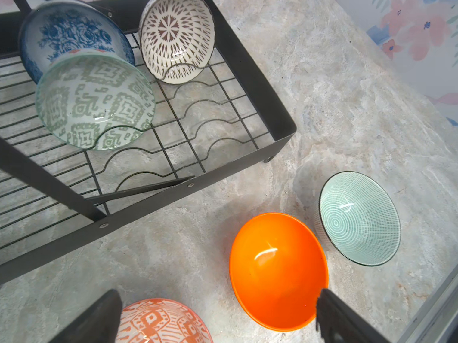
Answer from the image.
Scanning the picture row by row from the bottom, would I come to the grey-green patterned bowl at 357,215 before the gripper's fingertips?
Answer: No.
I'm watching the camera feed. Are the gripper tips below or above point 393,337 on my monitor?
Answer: The gripper tips appear above point 393,337 in the photo.
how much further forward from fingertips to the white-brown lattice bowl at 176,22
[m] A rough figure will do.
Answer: Still 0.31 m.
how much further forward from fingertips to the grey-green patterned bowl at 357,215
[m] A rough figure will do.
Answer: Still 0.18 m.
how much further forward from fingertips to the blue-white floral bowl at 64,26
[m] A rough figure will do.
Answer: Still 0.24 m.
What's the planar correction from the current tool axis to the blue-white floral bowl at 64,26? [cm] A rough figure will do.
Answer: To center the blue-white floral bowl at 64,26 on the tool axis, the gripper moves 18 cm left and 14 cm up.
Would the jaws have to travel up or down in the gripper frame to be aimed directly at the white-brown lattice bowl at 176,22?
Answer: In the end effector's frame, the vertical direction toward the white-brown lattice bowl at 176,22 is up.
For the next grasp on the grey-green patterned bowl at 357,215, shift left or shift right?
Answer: The grey-green patterned bowl at 357,215? right.
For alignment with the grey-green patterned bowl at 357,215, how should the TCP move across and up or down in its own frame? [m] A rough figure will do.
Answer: Aligning the claw with the grey-green patterned bowl at 357,215 in the gripper's frame takes 0.21 m right and 0.09 m down.
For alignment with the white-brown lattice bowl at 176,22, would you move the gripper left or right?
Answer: Left.
